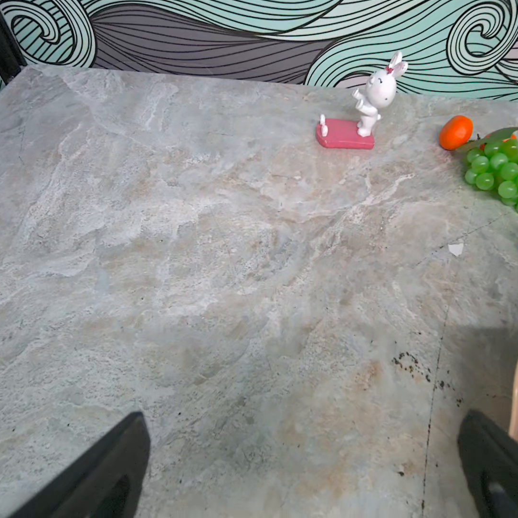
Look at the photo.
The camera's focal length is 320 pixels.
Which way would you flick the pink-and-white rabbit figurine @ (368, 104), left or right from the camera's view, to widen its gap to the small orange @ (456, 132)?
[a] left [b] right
[a]
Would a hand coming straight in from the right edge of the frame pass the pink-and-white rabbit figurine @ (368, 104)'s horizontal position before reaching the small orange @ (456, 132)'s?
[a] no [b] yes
[a]
